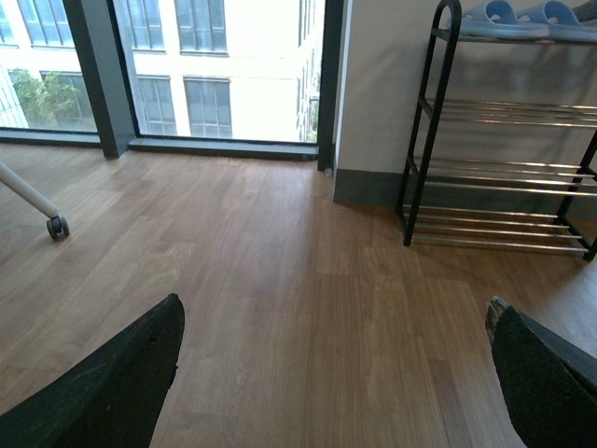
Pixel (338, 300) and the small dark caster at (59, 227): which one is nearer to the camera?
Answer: Pixel (338, 300)
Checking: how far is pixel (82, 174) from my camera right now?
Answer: 1347 mm
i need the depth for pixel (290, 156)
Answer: 1535 mm
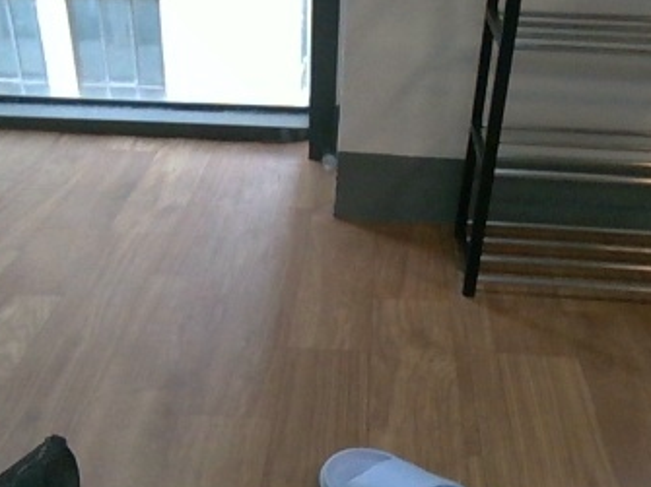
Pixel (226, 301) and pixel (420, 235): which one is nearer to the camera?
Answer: Pixel (226, 301)
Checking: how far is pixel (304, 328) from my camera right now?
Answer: 1001 mm
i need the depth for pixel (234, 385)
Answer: 891 mm
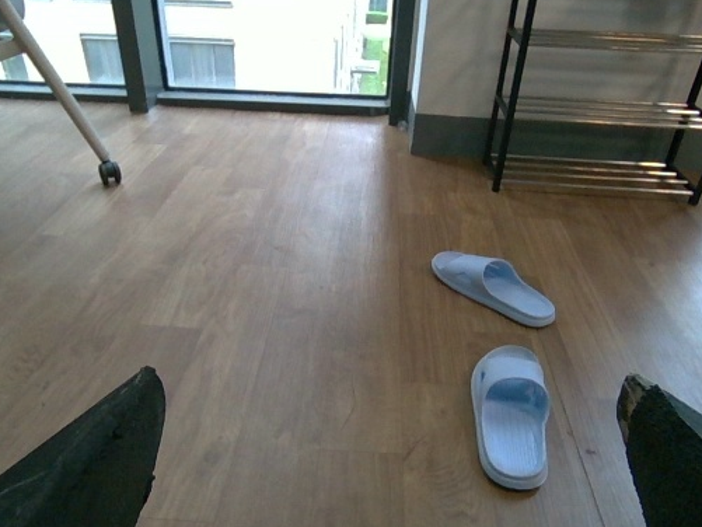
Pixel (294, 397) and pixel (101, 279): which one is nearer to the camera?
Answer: Pixel (294, 397)
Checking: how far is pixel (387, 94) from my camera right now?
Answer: 1950 mm
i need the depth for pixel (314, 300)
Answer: 962 mm
